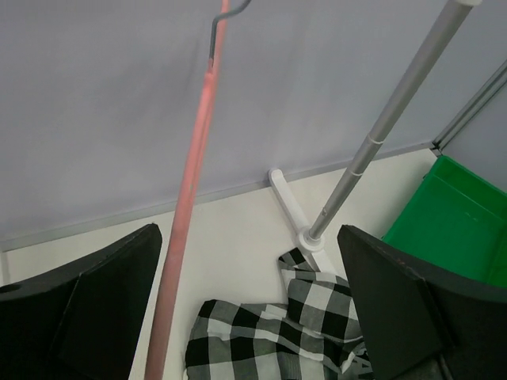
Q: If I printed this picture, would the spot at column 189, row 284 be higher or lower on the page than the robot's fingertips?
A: Lower
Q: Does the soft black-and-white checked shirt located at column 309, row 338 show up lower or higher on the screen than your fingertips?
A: Lower
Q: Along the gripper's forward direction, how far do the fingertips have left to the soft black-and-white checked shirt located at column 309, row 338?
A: Approx. 6.8 cm
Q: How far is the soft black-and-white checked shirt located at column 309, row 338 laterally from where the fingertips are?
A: Right: 9.4 cm
